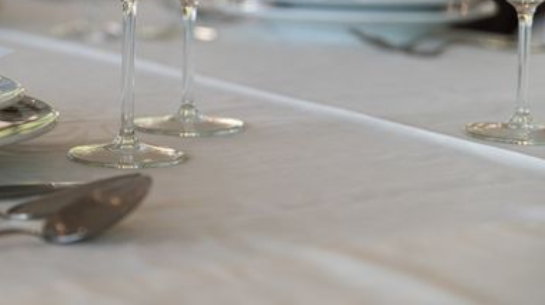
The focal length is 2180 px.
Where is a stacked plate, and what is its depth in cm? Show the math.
Position in the image: (358, 4)
Edge pixels: (204, 4), (495, 4)
Span in the image = 495 - 204 = 291 px
Actual span ≈ 27.0 cm
Distance = focal length · actual span / span in the image = 2180 · 27.0 / 291 = 202.3 cm
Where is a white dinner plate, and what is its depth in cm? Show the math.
Position in the image: (350, 14)
Edge pixels: (201, 9), (492, 14)
Span in the image = √((492 - 201)² + (14 - 9)²) = 291 px
Actual span ≈ 26.8 cm
Distance = focal length · actual span / span in the image = 2180 · 26.8 / 291 = 200.8 cm
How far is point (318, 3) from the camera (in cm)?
202.3
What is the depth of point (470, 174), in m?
1.391
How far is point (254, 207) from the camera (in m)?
1.288
